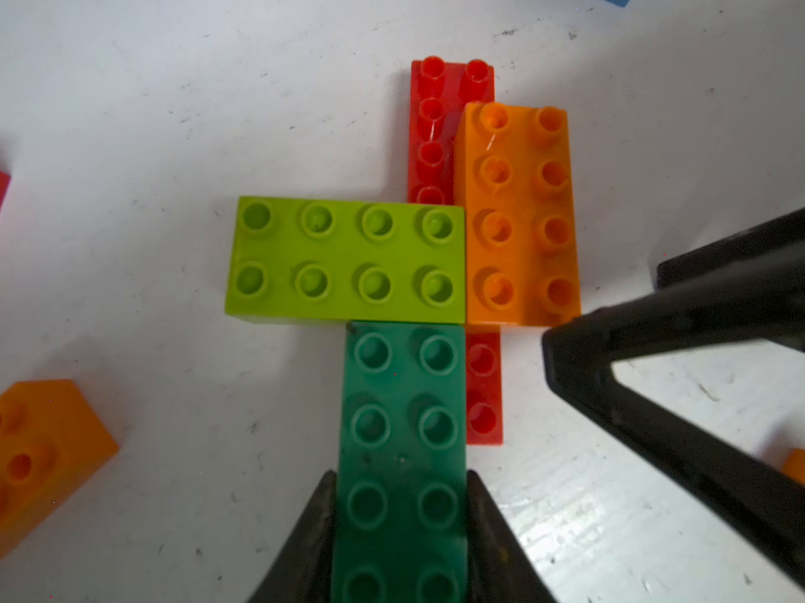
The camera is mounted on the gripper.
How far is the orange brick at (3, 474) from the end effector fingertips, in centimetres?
Roughly 11.5 centimetres.
